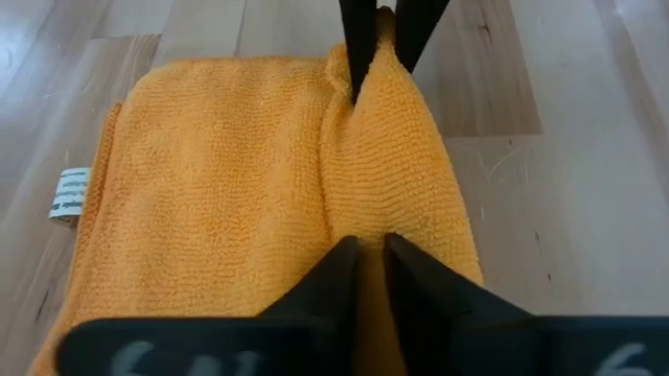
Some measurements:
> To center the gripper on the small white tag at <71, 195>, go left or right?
Left
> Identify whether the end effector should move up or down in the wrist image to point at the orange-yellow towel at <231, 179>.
Up
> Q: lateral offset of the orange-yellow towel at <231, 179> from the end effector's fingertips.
Left: 4.7 centimetres
